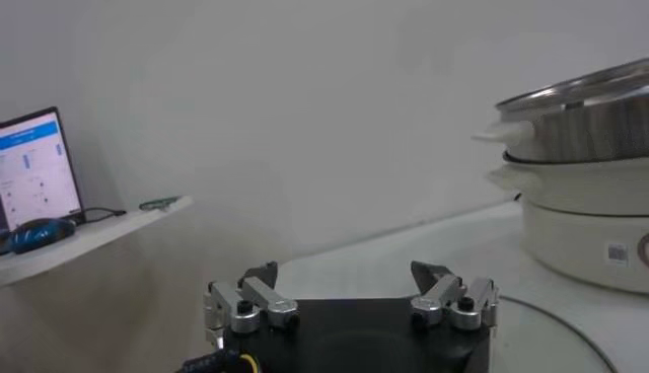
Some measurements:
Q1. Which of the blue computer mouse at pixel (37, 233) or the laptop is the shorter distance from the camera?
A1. the blue computer mouse

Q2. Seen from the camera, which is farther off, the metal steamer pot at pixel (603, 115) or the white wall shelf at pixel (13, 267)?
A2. the white wall shelf

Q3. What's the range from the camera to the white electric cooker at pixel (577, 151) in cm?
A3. 33.3 centimetres

